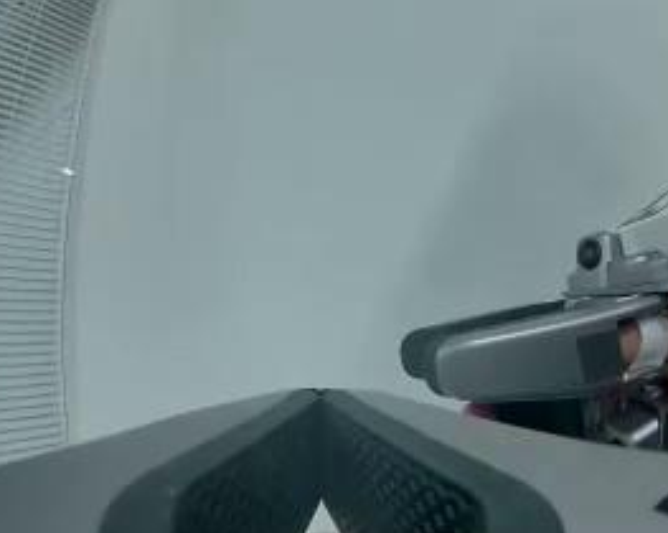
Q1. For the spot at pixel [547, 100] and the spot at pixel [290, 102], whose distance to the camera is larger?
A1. spot at pixel [290, 102]

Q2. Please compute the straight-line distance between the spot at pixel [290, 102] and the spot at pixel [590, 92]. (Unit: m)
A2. 0.616

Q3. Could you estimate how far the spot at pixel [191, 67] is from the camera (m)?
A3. 0.997

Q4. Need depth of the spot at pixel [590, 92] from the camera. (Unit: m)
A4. 0.526

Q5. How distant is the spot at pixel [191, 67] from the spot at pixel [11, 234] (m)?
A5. 0.675

